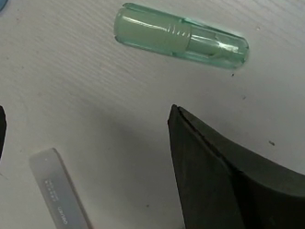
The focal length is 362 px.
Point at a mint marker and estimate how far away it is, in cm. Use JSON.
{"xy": [180, 35], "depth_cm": 22.7}
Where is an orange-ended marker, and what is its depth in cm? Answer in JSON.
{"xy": [72, 216], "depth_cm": 27.4}
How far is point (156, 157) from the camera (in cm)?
25.8
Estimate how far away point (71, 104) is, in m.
0.269
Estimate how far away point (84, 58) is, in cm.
26.0
